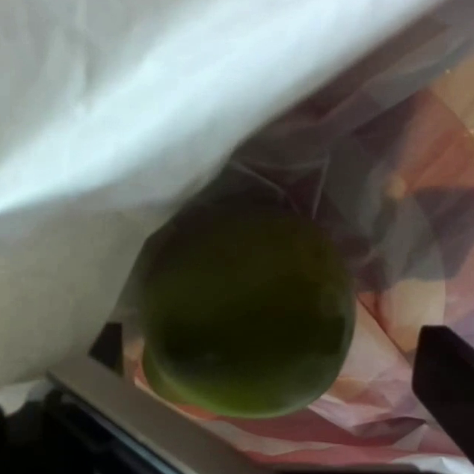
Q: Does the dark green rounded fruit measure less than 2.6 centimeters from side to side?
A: No.
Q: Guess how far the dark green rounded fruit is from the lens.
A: The depth is 14.4 centimeters.
